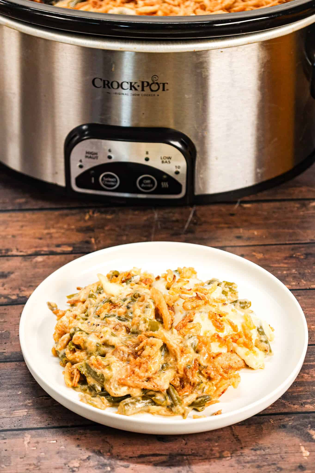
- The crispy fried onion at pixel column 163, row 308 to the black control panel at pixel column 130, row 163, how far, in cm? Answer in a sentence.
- The crispy fried onion at pixel column 163, row 308 and the black control panel at pixel column 130, row 163 are 22.9 centimetres apart.
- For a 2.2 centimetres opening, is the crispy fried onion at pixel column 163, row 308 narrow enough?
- yes
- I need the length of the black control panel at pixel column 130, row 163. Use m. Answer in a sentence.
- End to end, the black control panel at pixel column 130, row 163 spans about 0.125 metres.
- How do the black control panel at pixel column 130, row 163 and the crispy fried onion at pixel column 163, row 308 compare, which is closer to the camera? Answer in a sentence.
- Of the black control panel at pixel column 130, row 163 and the crispy fried onion at pixel column 163, row 308, the shallower in depth is the crispy fried onion.
